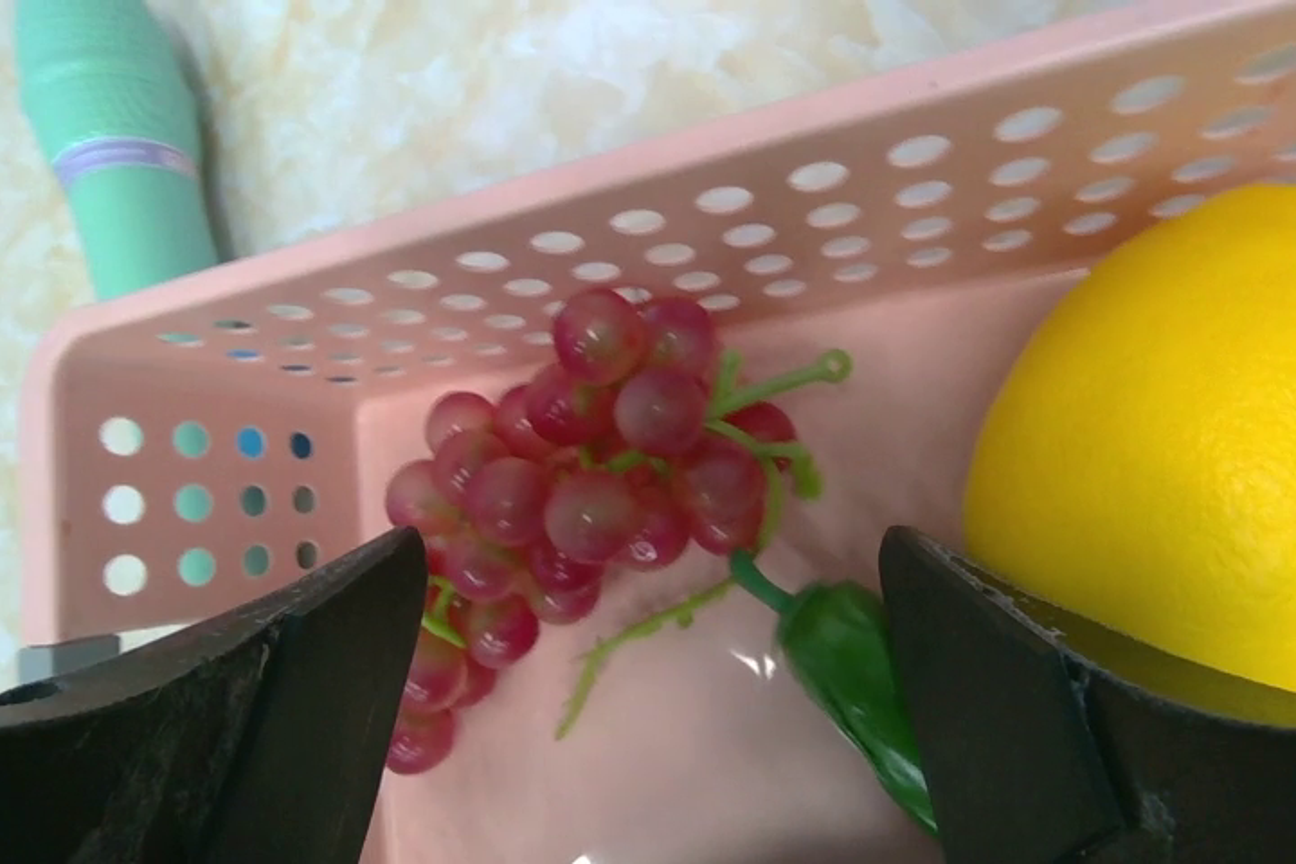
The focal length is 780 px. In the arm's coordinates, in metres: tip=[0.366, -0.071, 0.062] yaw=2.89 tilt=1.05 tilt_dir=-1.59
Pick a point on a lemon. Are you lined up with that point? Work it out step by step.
Lemon: pixel (1199, 495)
Spot straight below the gripper: (676, 544)
Error right in the image ~ 0.086 m
Error up in the image ~ 0.007 m
Image right, in the arm's axes = (cos(yaw), sin(yaw)) = (cos(2.89), sin(2.89)) = (-0.969, 0.249)
Image up, in the arm's axes = (-sin(yaw), cos(yaw)) = (-0.249, -0.969)
Move = error right * image right + error up * image up = 0.086 * (-0.969, 0.249) + 0.007 * (-0.249, -0.969) = (-0.085, 0.015) m
Goal = tip + move = (0.366, -0.071) + (-0.085, 0.015) = (0.281, -0.056) m
Distance to move = sqrt((-0.085)**2 + 0.015**2) = 0.086 m
Lined up (within 0.02 m)? 0.086 >= 0.02, so no
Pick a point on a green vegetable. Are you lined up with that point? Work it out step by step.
Green vegetable: pixel (828, 630)
Spot straight below the gripper: (676, 544)
Error right in the image ~ 0.030 m
Error up in the image ~ -0.017 m
Image right, in the arm's axes = (cos(yaw), sin(yaw)) = (cos(2.89), sin(2.89)) = (-0.969, 0.249)
Image up, in the arm's axes = (-sin(yaw), cos(yaw)) = (-0.249, -0.969)
Move = error right * image right + error up * image up = 0.030 * (-0.969, 0.249) + (-0.017) * (-0.249, -0.969) = (-0.025, 0.024) m
Goal = tip + move = (0.366, -0.071) + (-0.025, 0.024) = (0.341, -0.047) m
Distance to move = sqrt((-0.025)**2 + 0.024**2) = 0.035 m
Lined up (within 0.02 m)? 0.035 >= 0.02, so no
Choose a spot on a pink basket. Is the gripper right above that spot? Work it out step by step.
Pink basket: pixel (882, 215)
Spot straight below the gripper: (676, 544)
Error right in the image ~ 0.045 m
Error up in the image ~ 0.058 m
Image right, in the arm's axes = (cos(yaw), sin(yaw)) = (cos(2.89), sin(2.89)) = (-0.969, 0.249)
Image up, in the arm's axes = (-sin(yaw), cos(yaw)) = (-0.249, -0.969)
Move = error right * image right + error up * image up = 0.045 * (-0.969, 0.249) + 0.058 * (-0.249, -0.969) = (-0.058, -0.045) m
Goal = tip + move = (0.366, -0.071) + (-0.058, -0.045) = (0.308, -0.116) m
Distance to move = sqrt((-0.058)**2 + (-0.045)**2) = 0.073 m
Lined up (within 0.02 m)? 0.073 >= 0.02, so no
